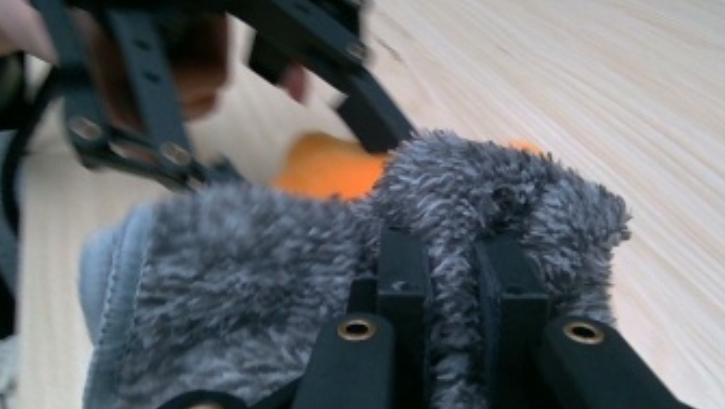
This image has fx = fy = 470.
A straight line from the grey fuzzy cloth near <262, 262> to pixel <710, 150> would be 303 mm long.
Comparing the grey fuzzy cloth near <262, 262> and pixel <620, 1>, the more distant object is pixel <620, 1>.
Between pixel <109, 193> and pixel <74, 338>, the one closer to the camera is pixel <74, 338>.
The straight-line distance between pixel <706, 27> and pixel <600, 243> is 421 mm.
